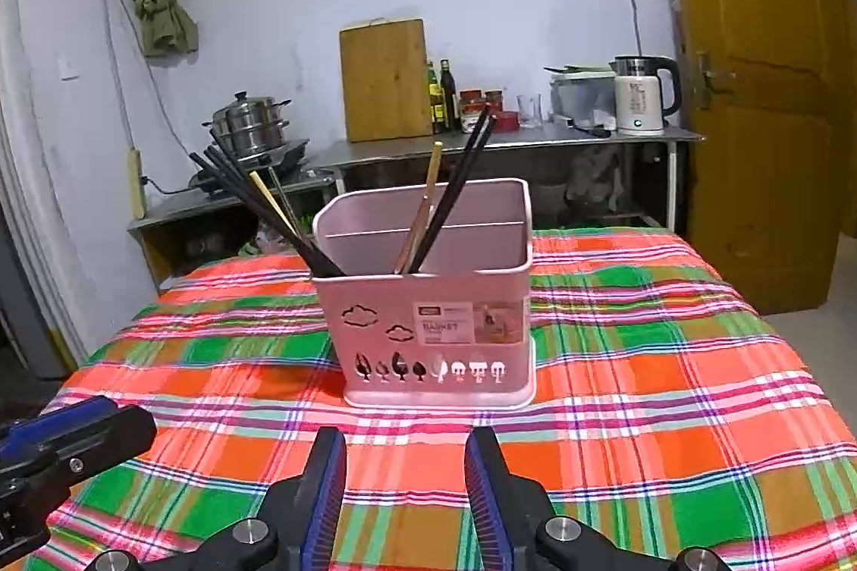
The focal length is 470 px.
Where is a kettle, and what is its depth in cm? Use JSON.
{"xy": [638, 87], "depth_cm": 106.2}
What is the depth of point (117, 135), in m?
1.256
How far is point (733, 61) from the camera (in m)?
1.022
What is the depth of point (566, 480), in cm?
25.5
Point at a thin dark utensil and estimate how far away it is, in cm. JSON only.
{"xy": [436, 221], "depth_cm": 25.9}
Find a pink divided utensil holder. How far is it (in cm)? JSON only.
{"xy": [441, 337], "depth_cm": 30.8}
